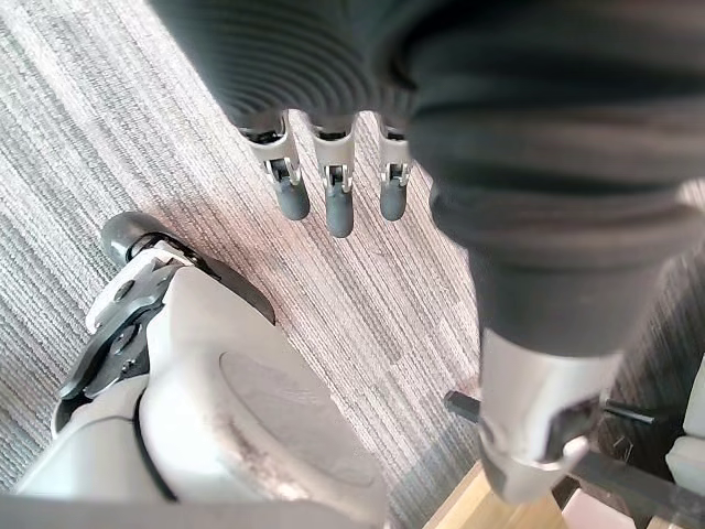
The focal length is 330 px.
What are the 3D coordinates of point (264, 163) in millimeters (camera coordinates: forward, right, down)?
(148, -43, -49)

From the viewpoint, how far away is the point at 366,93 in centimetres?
7.1

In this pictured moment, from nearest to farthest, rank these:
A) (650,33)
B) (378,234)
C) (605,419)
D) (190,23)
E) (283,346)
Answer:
(650,33) < (190,23) < (283,346) < (378,234) < (605,419)

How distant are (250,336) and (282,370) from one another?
0.056ft

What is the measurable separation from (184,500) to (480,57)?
0.090 metres

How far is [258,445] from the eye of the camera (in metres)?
0.069

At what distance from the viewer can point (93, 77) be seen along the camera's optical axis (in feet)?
1.234

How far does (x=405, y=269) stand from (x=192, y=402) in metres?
0.469

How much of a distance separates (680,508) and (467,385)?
316mm

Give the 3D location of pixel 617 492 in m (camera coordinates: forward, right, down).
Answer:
(0.307, 0.238, 0.204)

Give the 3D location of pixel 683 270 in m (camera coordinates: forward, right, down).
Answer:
(0.809, 0.786, -0.007)

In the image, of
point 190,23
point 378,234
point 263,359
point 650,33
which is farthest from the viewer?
point 378,234

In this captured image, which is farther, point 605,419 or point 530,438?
point 605,419

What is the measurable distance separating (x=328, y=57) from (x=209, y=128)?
429mm

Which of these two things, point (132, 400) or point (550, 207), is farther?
point (132, 400)

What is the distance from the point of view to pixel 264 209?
0.446 meters

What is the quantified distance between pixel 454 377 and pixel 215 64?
56.4 cm

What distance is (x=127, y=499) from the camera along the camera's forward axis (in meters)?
0.060

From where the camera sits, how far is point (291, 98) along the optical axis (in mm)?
80

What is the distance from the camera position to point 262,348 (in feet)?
0.368

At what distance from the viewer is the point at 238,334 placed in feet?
0.359

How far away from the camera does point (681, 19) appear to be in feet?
0.104
